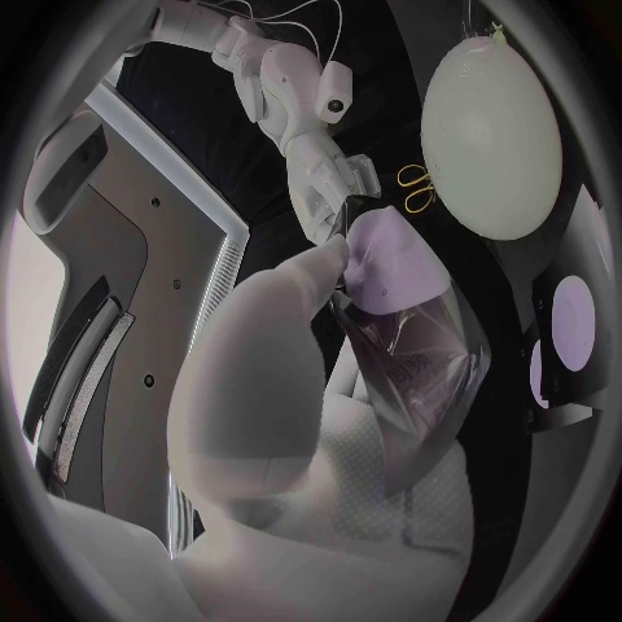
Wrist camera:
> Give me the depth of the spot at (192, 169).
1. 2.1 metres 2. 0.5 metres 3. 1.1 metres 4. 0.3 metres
3
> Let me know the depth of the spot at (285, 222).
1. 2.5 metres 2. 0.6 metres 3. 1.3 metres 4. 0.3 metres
3
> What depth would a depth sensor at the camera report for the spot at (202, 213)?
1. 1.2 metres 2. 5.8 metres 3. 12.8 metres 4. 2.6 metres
1
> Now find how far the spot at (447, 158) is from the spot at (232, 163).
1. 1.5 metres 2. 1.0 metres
1
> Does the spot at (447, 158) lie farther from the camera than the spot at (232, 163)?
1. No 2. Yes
1
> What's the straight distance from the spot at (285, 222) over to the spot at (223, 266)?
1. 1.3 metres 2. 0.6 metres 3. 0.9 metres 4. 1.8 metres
2
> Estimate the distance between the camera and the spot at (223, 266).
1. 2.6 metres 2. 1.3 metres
2
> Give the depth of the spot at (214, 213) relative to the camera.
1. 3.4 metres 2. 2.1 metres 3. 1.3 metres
3
